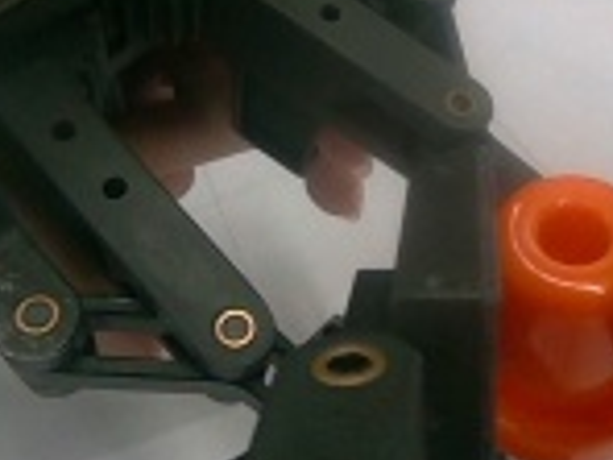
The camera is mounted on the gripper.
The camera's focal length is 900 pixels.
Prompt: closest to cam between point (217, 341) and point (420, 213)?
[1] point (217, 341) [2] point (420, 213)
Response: 2

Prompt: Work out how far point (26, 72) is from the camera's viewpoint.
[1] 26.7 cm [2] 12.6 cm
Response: 2

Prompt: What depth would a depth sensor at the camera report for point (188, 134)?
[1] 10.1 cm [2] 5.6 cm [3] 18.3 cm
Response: 3

